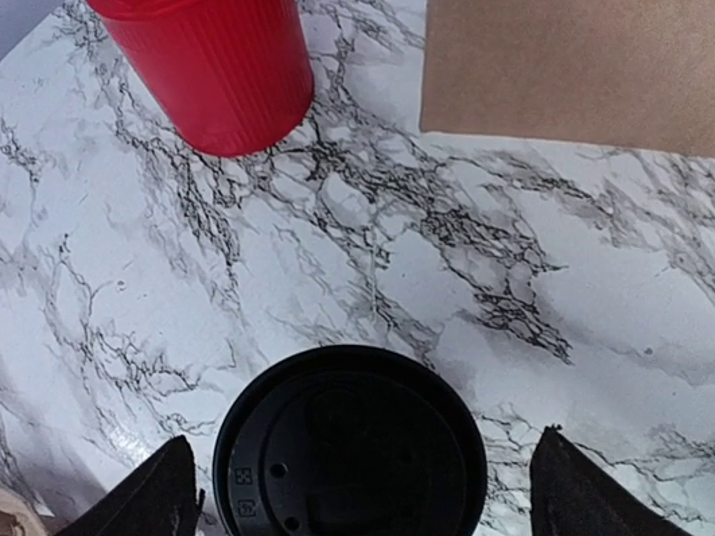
Turn the image a quarter turn anticlockwise: which of the black cup at (350, 450) or the red cup at (206, 28) is then nearer the left-hand edge? The red cup
Using a heat-style depth colormap where near is light and far is dark, would the red cup at (206, 28) or the black cup at (350, 450) be the darker patch? Answer the black cup at (350, 450) or the red cup at (206, 28). The red cup
If the image's left-right axis were reversed, which side of the black cup at (350, 450) would the red cup at (206, 28) be on: right or left? Right
To push the red cup at (206, 28) toward the black cup at (350, 450), should I put my hand on the right or left side of the red cup at (206, 28), as seen from the camera? Left
A list sorted from nearest to farthest from the camera puts the black cup at (350, 450) before the red cup at (206, 28). Is that order correct or wrong? Correct
